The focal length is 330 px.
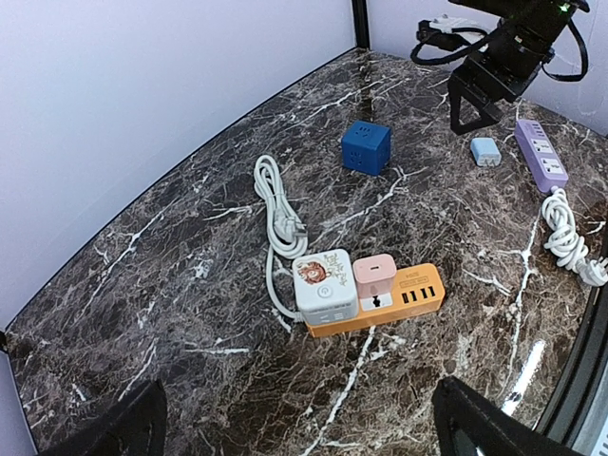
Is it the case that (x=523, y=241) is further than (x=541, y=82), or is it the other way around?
(x=541, y=82)

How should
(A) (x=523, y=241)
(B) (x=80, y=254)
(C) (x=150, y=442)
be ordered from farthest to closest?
1. (B) (x=80, y=254)
2. (A) (x=523, y=241)
3. (C) (x=150, y=442)

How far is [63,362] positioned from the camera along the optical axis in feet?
1.27

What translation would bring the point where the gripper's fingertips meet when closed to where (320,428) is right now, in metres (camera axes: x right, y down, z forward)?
(0.023, 0.153, 0.203)

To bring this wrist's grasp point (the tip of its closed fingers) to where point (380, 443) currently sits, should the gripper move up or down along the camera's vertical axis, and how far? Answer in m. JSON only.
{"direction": "down", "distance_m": 0.162}

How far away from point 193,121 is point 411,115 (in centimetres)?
43.5

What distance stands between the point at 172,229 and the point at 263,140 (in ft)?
0.79

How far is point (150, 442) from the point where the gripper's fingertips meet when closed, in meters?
0.05

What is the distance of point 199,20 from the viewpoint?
1.686 ft

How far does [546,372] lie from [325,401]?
257 millimetres

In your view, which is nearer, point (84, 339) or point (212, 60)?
point (84, 339)

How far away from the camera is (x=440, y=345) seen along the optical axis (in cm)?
32.3

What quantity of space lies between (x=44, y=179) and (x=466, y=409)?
2.052ft

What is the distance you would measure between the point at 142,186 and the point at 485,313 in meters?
0.63

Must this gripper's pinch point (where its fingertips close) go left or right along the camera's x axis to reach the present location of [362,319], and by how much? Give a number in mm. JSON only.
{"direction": "right", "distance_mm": 68}

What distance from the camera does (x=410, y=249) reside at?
0.41m

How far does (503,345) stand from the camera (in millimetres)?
303

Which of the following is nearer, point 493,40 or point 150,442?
point 150,442

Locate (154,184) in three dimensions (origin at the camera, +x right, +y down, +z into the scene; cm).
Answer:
(-27.8, -8.8, 59.5)

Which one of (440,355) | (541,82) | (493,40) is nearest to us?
(493,40)

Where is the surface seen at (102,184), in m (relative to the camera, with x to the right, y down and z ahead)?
(-0.366, -0.084, 0.537)

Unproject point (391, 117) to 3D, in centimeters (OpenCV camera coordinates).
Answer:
(18.3, -21.4, 57.9)

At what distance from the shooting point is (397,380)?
31.1 centimetres

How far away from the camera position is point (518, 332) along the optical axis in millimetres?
306

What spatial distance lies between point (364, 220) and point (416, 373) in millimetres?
218

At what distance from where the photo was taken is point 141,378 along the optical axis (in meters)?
0.36

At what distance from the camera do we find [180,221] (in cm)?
51.3
